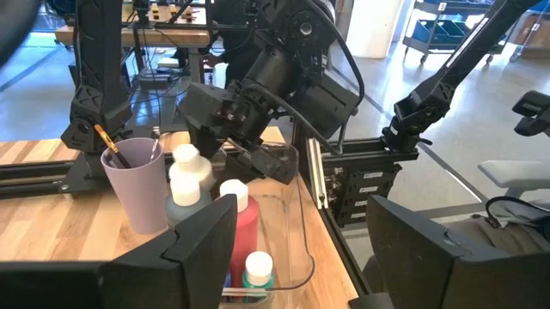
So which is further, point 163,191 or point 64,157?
point 64,157
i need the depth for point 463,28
roughly 4.304 m
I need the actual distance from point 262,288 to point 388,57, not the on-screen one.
roughly 5.197 m
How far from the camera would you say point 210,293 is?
roughly 0.074 m
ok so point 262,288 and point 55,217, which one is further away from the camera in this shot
point 55,217
